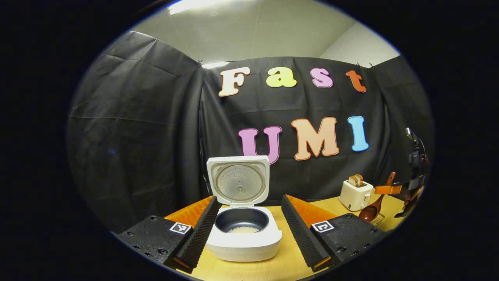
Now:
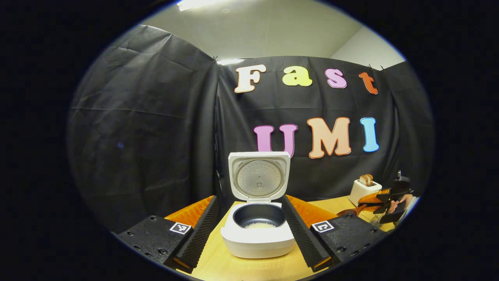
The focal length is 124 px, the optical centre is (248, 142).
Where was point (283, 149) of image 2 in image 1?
[267, 152]
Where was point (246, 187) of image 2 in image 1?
[227, 192]
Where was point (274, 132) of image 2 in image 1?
[258, 135]
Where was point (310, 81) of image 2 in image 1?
[294, 81]
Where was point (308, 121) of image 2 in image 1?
[293, 123]
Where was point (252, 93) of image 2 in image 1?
[236, 96]
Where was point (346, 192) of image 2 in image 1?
[336, 193]
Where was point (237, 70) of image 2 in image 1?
[222, 73]
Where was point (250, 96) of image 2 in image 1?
[234, 100]
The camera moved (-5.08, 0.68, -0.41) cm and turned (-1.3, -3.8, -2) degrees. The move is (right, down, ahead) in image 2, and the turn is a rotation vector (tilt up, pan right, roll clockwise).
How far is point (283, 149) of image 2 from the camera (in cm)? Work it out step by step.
Match in image 1: (267, 152)
Lens distortion: small
Without the rotation = (267, 152) rotated by (1.3, 3.8, 2) degrees = (275, 150)
Parallax in x = 275 - 283 = -8 px, too small to triangulate
Depth by eye ≈ 78.9 cm
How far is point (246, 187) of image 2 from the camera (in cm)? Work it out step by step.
Match in image 1: (227, 192)
Lens distortion: too large to triangulate
Depth by eye ≈ 46.8 cm
